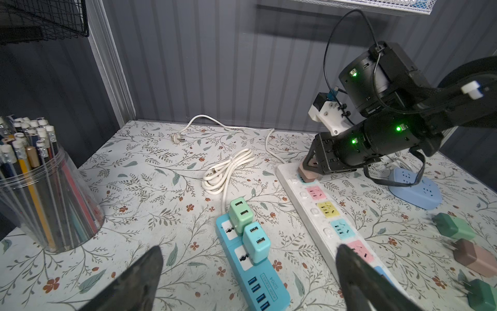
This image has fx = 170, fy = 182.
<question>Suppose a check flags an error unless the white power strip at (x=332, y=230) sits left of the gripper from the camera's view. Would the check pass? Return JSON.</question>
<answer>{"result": "no"}</answer>
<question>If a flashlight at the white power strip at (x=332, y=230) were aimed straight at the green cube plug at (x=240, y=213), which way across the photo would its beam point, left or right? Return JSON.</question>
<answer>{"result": "left"}</answer>
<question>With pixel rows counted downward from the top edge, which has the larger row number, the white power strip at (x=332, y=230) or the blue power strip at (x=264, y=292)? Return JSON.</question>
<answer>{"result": "the blue power strip"}</answer>
